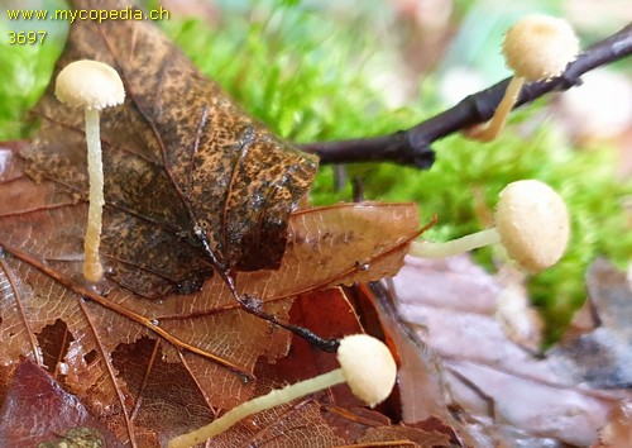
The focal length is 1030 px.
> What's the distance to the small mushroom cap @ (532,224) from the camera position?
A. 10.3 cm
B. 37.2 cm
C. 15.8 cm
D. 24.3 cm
A
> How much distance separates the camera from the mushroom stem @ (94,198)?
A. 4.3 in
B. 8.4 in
A
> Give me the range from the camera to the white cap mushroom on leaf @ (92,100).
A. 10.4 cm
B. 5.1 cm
A
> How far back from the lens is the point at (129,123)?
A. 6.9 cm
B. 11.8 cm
B
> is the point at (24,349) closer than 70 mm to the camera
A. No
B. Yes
A
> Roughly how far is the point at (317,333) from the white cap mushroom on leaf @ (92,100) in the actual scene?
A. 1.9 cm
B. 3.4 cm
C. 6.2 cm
B
